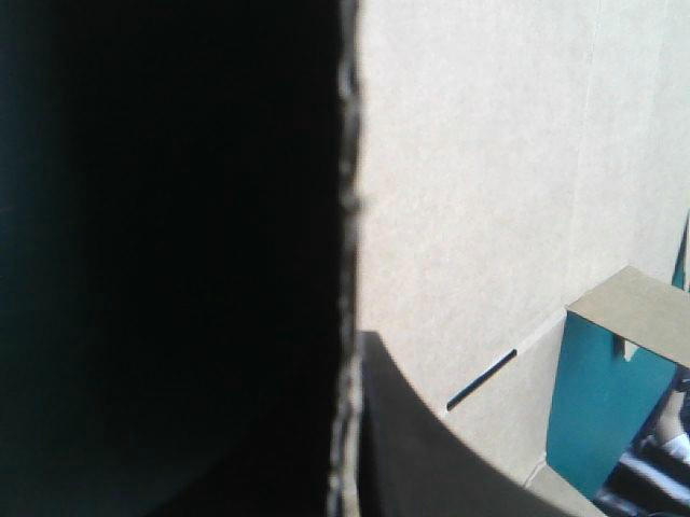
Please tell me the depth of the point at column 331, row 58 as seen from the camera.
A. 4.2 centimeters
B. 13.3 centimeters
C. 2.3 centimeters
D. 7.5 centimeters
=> B
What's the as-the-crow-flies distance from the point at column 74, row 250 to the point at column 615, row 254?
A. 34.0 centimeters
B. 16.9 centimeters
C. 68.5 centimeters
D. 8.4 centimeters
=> A
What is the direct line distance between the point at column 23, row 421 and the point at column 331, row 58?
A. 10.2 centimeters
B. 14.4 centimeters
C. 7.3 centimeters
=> A
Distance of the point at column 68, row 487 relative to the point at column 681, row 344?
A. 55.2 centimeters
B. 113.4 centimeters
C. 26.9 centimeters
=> C
